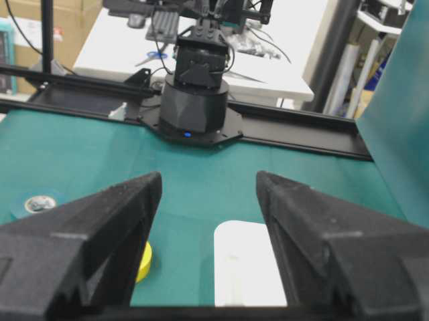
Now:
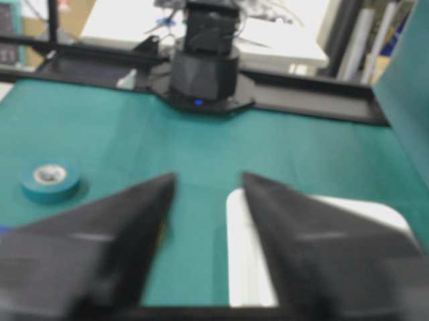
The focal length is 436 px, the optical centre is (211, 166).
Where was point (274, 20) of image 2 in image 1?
[262, 55]
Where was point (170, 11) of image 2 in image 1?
[162, 44]
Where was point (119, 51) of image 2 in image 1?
[111, 83]
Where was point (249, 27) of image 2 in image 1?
[238, 61]
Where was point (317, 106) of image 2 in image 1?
[303, 140]
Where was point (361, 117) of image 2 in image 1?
[345, 151]
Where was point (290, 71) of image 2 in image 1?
[277, 104]
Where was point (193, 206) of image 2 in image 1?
[180, 237]
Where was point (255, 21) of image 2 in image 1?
[244, 56]
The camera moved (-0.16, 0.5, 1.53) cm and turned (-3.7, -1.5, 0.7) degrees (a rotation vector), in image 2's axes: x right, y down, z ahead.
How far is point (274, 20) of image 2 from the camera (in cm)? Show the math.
Match in image 1: (262, 55)
Lens distortion: small
With the camera's turn undone = (262, 55) rotated by (3.7, 1.5, -0.7) degrees = (273, 23)
Disparity in y = 23 - 20 = 3 px, too small to triangulate
Estimated depth ~ 167.8 cm
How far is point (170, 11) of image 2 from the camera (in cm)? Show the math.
Match in image 1: (162, 44)
Lens distortion: small
With the camera's turn undone = (162, 44) rotated by (3.7, 1.5, -0.7) degrees = (171, 14)
Disparity in y = 14 - 11 = 3 px, too small to triangulate
Estimated depth ~ 147.7 cm
